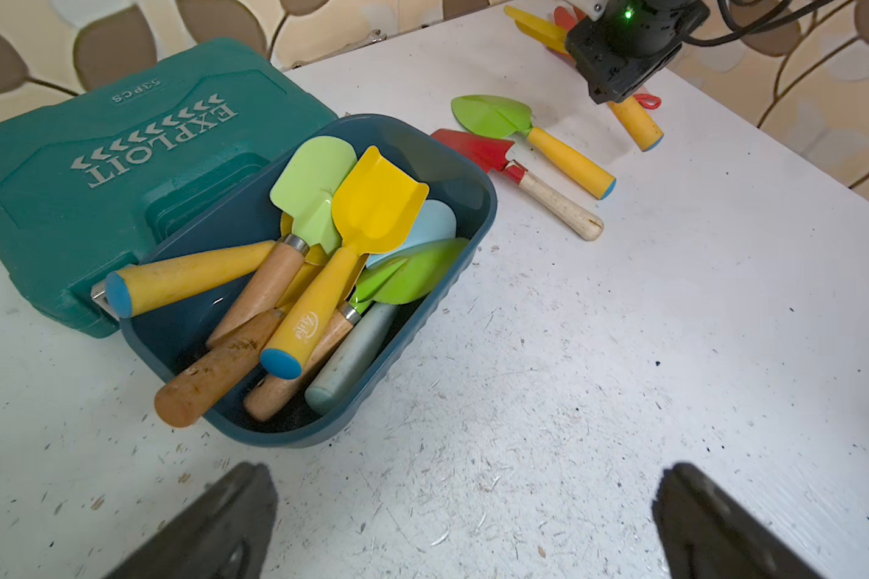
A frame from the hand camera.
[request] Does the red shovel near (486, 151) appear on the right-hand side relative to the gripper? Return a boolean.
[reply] true
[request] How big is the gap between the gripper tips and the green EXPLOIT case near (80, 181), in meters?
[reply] ~0.361 m
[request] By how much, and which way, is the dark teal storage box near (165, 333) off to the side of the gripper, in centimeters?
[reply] 19.4 cm to the left
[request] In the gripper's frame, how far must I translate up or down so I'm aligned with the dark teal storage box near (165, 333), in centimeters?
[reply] 7.5 cm down
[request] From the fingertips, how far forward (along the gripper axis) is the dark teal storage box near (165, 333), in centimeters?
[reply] ~15.1 cm
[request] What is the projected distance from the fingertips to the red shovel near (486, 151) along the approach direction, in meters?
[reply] ~0.353 m
